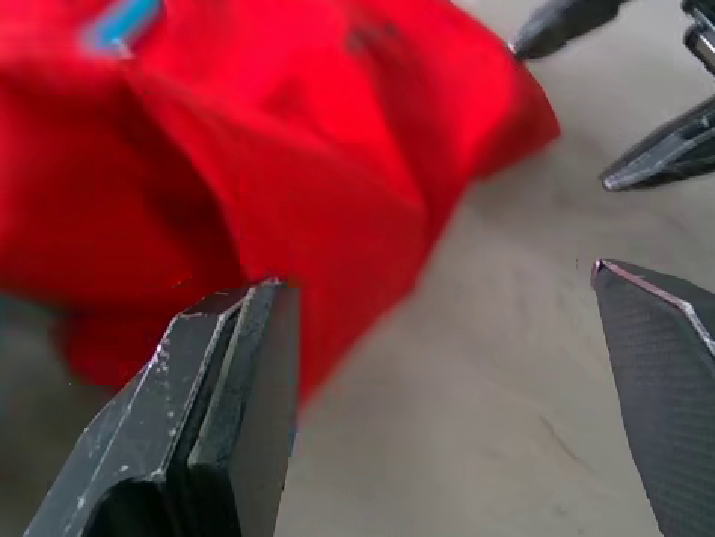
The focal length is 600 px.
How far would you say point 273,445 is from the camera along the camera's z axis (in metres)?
0.08

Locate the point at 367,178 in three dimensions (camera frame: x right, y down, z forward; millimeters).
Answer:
(3, -24, 156)

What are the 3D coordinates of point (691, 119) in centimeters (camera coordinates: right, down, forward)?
(11.3, -5.0, 19.4)

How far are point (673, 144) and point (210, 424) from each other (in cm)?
18.7

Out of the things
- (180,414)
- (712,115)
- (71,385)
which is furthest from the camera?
(712,115)

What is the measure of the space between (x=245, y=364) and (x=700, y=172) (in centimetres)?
18.5

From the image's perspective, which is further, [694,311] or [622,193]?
[622,193]

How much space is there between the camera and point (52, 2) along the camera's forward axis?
207 millimetres

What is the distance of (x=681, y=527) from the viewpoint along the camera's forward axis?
0.07 metres

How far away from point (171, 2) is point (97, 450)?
190 mm

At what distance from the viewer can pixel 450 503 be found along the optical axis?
0.14 m

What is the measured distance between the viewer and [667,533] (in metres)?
0.07

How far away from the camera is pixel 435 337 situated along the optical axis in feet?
0.57

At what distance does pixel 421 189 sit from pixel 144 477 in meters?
0.14

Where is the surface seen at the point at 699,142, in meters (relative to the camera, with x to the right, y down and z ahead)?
(0.112, -0.041, 0.189)

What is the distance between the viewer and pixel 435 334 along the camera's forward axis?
0.572ft

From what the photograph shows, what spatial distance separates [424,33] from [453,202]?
0.08m

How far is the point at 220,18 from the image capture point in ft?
0.70

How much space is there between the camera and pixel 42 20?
0.640 ft

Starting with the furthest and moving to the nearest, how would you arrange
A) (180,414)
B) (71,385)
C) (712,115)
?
(712,115) > (71,385) > (180,414)

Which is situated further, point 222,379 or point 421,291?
point 421,291

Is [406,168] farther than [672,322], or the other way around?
[406,168]
